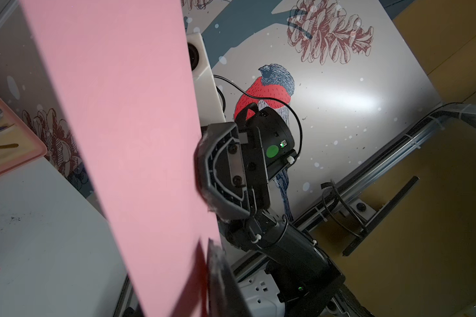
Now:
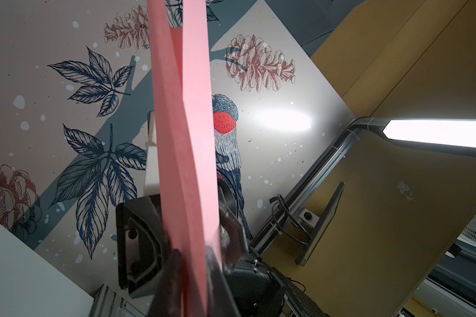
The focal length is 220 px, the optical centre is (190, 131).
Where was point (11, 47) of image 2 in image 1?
hidden
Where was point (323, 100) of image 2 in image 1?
[402, 79]
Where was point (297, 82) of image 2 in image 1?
[372, 55]
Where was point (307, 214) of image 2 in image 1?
[360, 205]
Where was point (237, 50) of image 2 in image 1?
[303, 13]
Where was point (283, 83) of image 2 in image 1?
[354, 55]
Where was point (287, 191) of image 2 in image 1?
[339, 178]
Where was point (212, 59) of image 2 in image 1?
[271, 22]
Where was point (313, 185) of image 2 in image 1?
[373, 175]
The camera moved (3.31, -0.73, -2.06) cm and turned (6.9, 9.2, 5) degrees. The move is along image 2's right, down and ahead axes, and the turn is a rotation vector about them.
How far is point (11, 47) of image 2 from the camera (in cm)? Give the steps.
Match in image 1: hidden, so can't triangulate
Estimated depth ≈ 58.5 cm
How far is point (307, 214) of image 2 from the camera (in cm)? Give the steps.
Match in image 1: (360, 205)
Lens distortion: small, but non-square pixels can throw off triangulation
Estimated depth ≈ 70.6 cm
